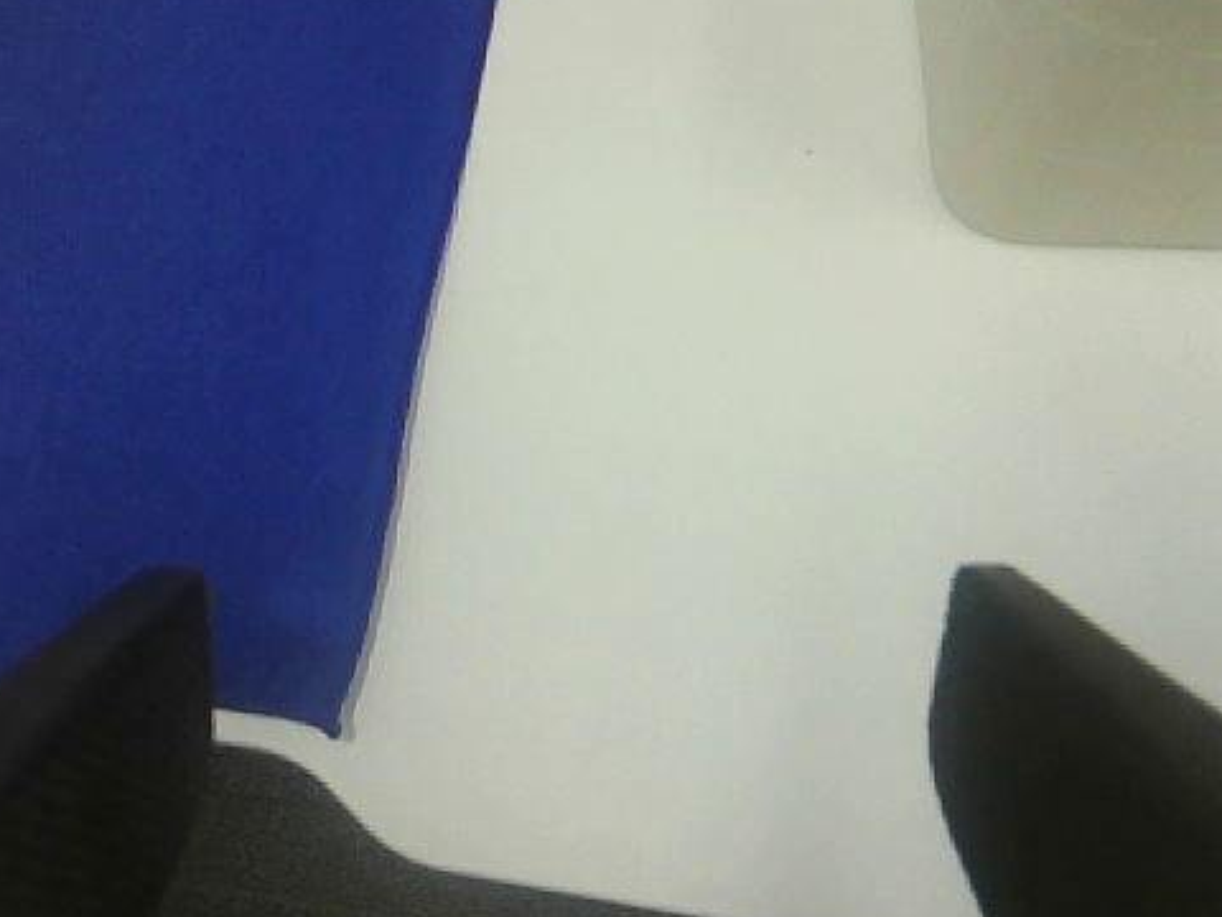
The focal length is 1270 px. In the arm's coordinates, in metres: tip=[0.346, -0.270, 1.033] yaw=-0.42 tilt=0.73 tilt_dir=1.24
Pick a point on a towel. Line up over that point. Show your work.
Towel: pixel (115, 194)
Where the gripper would land: (620, 764)
Error right in the image ~ -0.193 m
Error up in the image ~ 0.209 m
Image right, in the arm's axes = (cos(yaw), sin(yaw)) = (cos(-0.42), sin(-0.42)) = (0.913, -0.408)
Image up, in the arm's axes = (-sin(yaw), cos(yaw)) = (0.408, 0.913)
Move = error right * image right + error up * image up = -0.193 * (0.913, -0.408) + 0.209 * (0.408, 0.913) = (-0.091, 0.270) m
Target = tip + move = (0.346, -0.270) + (-0.091, 0.270) = (0.255, 0.000) m
Distance to move = sqrt((-0.091)**2 + 0.270**2) = 0.285 m
Lined up to begin with (within 0.02 m)? 0.285 >= 0.02, so no
